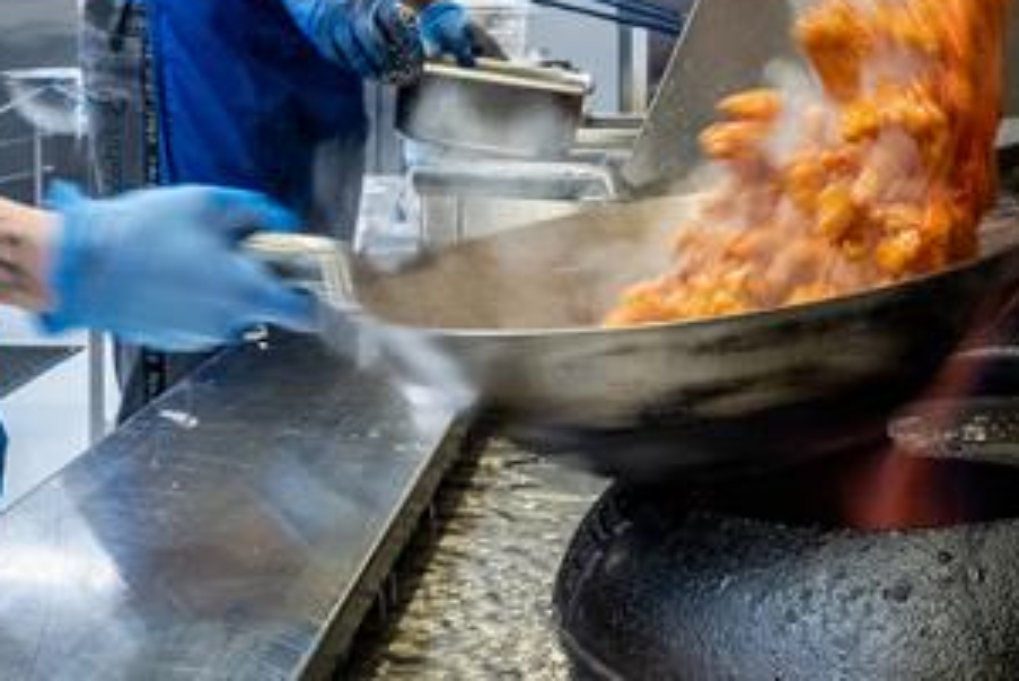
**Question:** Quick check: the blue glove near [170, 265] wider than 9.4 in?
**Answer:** No

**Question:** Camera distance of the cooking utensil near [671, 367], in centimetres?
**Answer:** Roughly 134.7 cm

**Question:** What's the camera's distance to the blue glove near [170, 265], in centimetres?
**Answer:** Roughly 161.3 cm

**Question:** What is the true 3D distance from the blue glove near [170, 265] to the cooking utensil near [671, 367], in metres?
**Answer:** Roughly 0.419 m

